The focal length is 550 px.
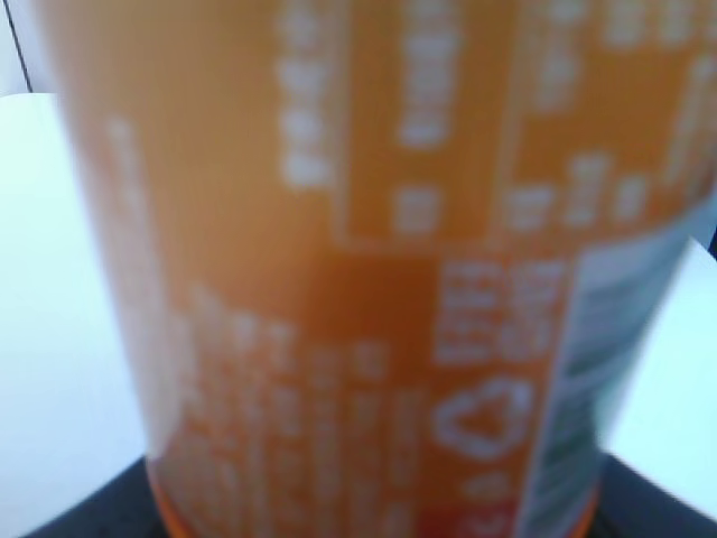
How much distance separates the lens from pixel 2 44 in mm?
604
